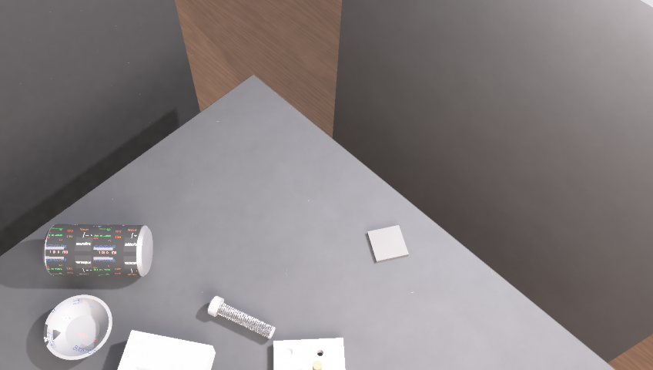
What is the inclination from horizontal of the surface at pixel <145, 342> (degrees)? 0°.
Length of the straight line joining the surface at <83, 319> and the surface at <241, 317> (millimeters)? 201 millimeters.
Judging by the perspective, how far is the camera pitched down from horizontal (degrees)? 59°.
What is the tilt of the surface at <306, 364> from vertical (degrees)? 90°.
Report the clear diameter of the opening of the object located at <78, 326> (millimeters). 74 millimeters.
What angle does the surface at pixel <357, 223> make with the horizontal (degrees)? 0°.
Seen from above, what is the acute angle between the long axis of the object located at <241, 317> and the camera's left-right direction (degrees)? 25°.
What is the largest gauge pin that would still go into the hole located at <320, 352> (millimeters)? 8 millimeters.
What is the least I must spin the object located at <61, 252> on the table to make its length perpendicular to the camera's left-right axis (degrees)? 87°.
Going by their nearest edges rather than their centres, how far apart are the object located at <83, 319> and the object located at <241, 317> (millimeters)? 116 millimeters.
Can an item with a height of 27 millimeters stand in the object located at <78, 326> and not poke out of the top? No.
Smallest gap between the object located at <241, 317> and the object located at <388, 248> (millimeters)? 163 millimeters.
